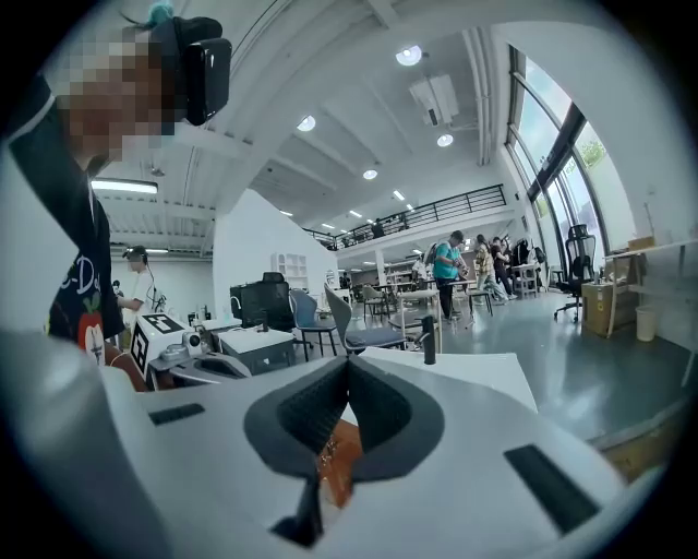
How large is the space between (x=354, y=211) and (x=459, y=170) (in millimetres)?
4931

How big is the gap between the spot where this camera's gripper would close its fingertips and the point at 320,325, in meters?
1.609

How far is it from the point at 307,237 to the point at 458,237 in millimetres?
4025

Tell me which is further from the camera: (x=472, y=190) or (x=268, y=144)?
(x=472, y=190)

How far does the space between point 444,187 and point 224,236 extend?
6818mm

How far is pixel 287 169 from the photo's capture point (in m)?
5.614

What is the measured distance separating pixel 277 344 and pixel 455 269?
2.651 meters

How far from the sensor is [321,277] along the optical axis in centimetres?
514.3

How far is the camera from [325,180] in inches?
258.98

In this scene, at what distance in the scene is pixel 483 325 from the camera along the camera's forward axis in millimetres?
1885

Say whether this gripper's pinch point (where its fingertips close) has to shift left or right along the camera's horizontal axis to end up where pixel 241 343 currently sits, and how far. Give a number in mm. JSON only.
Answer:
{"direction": "left", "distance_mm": 723}

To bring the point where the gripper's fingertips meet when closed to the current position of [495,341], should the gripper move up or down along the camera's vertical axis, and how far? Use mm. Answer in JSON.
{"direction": "down", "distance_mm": 639}

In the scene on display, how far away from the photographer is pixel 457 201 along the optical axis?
4.811 meters

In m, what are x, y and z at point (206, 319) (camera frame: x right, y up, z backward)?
(-2.903, -0.842, -2.731)

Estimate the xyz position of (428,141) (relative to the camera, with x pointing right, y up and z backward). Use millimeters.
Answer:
(2810, 4802, -4450)

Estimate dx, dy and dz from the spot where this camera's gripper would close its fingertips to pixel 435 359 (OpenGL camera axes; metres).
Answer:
(0.323, -0.240, -0.412)

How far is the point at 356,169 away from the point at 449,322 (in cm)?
651.3

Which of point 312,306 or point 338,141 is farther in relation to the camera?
point 338,141

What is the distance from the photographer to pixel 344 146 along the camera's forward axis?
4898 mm

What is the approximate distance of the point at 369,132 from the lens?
169.44 inches

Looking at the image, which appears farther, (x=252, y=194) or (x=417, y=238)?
(x=417, y=238)

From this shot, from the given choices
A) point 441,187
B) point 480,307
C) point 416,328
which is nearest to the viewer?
point 416,328

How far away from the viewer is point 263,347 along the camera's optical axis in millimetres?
935

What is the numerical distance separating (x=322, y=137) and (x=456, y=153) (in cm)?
475.4

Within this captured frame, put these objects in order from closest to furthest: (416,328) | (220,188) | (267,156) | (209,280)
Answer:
(416,328), (267,156), (220,188), (209,280)

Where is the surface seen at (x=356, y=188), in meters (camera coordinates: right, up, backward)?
(0.380, 4.148, -7.033)

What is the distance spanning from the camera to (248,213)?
3399 millimetres
